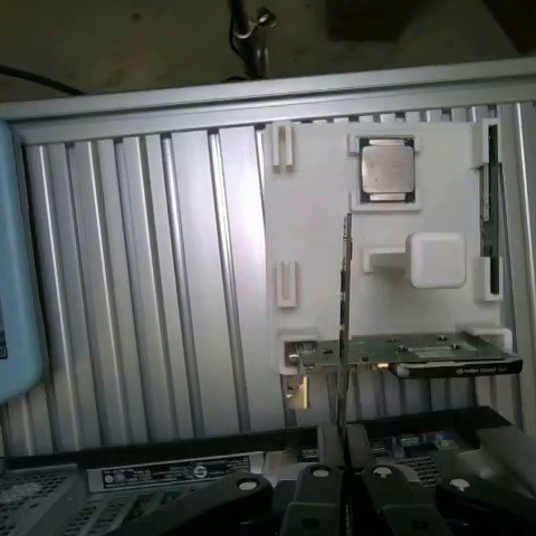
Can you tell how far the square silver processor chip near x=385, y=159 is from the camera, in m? 0.351 m.
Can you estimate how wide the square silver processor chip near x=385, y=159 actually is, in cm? 4.2 cm.
